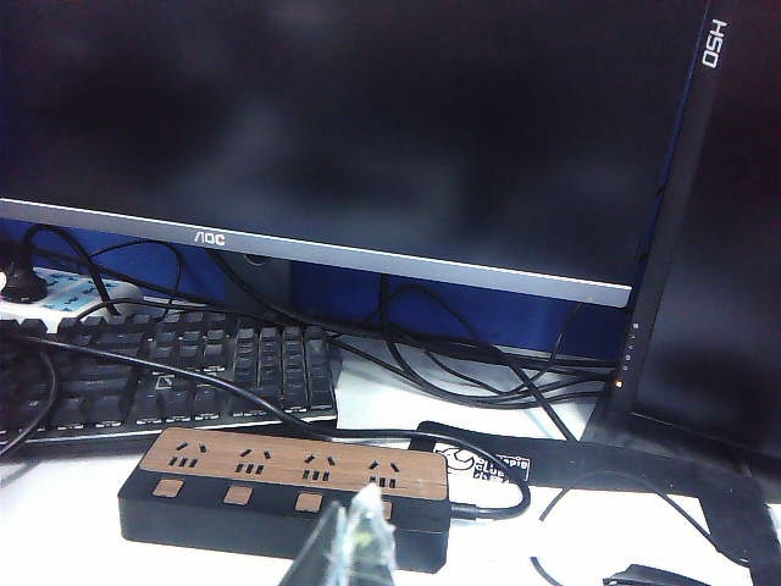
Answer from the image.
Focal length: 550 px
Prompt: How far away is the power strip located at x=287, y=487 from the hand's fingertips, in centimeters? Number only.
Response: 27.2

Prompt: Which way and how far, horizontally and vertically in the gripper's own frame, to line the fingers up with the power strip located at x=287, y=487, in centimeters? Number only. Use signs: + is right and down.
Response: -6.3, 20.4

